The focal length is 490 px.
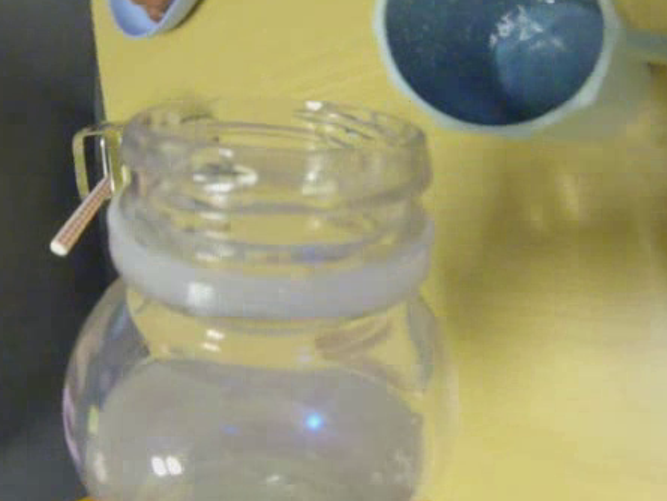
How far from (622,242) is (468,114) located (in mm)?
125

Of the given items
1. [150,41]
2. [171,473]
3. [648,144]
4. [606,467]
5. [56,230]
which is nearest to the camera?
[171,473]

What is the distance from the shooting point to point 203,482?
0.226 feet

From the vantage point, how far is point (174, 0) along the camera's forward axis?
1.282 feet

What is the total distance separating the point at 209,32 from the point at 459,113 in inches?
12.69

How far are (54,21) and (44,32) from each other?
0.027 m

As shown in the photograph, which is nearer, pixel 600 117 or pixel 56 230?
pixel 600 117

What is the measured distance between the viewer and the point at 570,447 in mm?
262

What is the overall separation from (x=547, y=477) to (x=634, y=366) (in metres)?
0.110

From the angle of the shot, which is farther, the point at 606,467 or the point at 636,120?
the point at 606,467

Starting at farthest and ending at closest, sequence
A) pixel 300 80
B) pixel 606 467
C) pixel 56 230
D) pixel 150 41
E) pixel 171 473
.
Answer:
1. pixel 56 230
2. pixel 150 41
3. pixel 300 80
4. pixel 606 467
5. pixel 171 473

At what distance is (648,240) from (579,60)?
0.347 feet

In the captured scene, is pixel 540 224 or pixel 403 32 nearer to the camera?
pixel 403 32

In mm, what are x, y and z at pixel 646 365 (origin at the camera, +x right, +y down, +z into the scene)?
(176, 64, 224)

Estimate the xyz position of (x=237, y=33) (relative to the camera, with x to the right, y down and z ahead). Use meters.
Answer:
(-0.073, -0.213, 0.375)

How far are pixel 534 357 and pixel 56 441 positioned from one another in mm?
728

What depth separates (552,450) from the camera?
0.889 feet

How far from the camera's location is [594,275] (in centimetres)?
24.0

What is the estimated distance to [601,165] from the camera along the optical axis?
225 millimetres

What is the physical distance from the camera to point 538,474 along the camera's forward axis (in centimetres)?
27.8

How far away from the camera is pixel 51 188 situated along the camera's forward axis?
0.630 meters

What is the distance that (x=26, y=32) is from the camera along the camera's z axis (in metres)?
0.570

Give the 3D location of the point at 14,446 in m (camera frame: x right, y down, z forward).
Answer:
(-0.491, 0.345, 0.589)
